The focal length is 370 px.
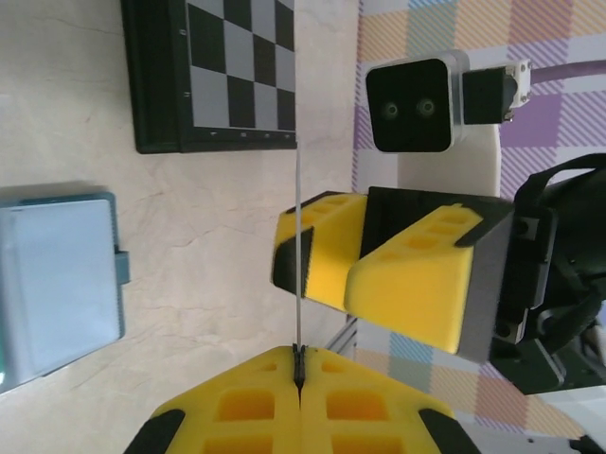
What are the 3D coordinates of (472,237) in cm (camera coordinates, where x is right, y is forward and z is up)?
(5.6, 11.7, -0.3)

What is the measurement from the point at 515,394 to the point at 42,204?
80.4 cm

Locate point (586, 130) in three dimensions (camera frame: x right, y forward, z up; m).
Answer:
(0.473, 0.602, 0.161)

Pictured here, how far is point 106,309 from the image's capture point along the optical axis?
0.781 feet

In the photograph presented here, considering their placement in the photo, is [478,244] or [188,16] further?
[188,16]

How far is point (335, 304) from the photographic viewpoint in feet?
0.531

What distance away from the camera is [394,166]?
747 mm

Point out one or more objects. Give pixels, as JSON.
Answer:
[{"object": "card", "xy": [298, 189]}]

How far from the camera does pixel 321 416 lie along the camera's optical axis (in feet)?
0.198

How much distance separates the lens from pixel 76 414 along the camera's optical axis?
24.1 cm

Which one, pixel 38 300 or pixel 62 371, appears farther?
pixel 62 371

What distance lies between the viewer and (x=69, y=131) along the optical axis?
0.223 meters

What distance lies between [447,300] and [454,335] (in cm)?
1.1

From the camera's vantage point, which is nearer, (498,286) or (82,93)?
(498,286)

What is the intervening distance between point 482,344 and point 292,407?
0.305ft

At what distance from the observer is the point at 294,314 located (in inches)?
21.00

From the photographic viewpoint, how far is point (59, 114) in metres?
0.216

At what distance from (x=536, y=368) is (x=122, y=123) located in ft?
1.035
